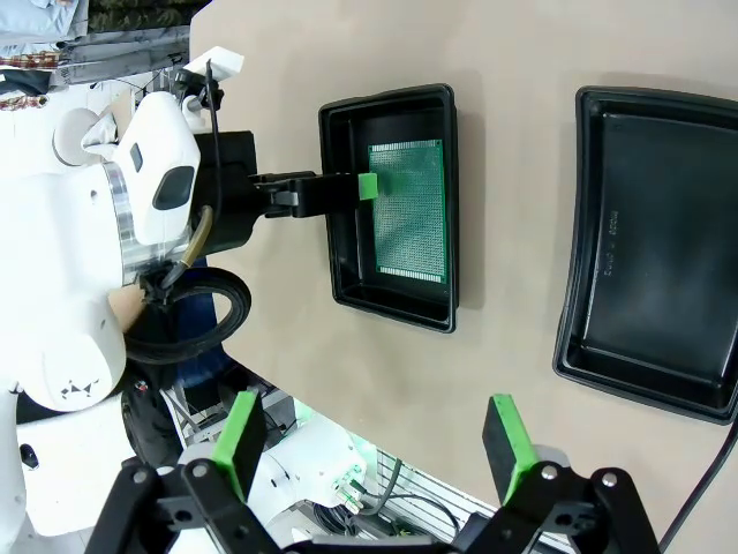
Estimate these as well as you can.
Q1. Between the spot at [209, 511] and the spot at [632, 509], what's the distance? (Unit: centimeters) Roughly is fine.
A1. 10 centimeters.

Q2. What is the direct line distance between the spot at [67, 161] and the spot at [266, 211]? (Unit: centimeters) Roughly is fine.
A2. 162 centimeters.

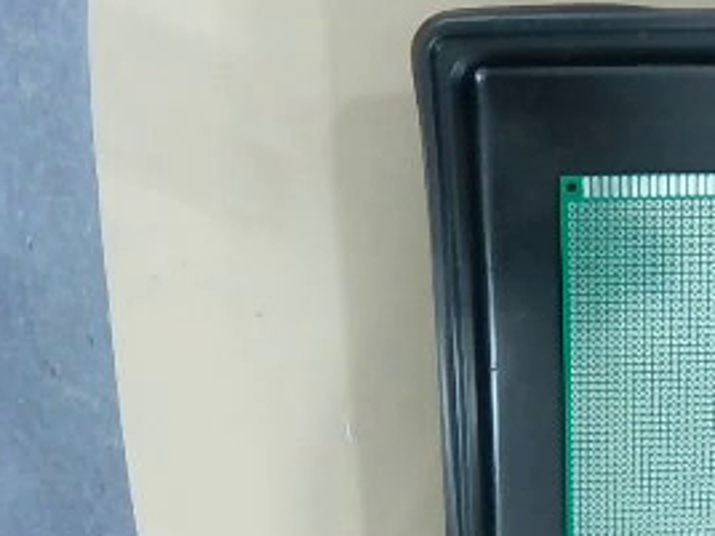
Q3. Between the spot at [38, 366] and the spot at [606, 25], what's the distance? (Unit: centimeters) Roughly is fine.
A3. 118 centimeters.

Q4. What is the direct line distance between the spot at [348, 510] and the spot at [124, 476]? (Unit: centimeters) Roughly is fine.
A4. 108 centimeters.

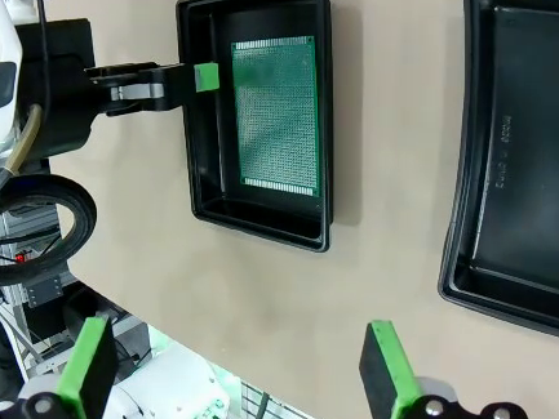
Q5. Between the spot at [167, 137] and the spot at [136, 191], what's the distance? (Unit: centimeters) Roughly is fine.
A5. 9 centimeters.

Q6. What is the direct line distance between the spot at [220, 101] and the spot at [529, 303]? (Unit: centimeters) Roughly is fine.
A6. 29 centimeters.

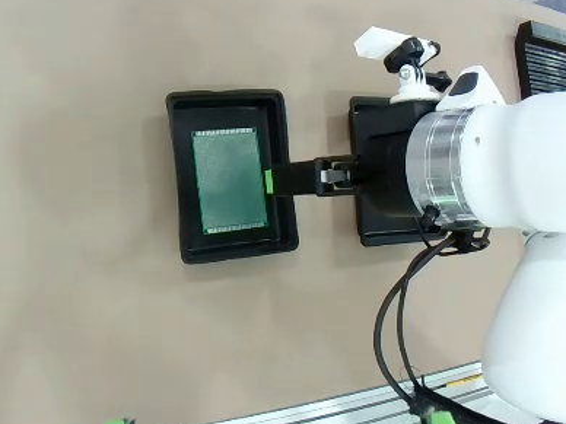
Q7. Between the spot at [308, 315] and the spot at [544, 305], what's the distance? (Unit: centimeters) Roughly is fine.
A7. 38 centimeters.

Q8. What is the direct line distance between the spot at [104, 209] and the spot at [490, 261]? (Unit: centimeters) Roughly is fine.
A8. 56 centimeters.

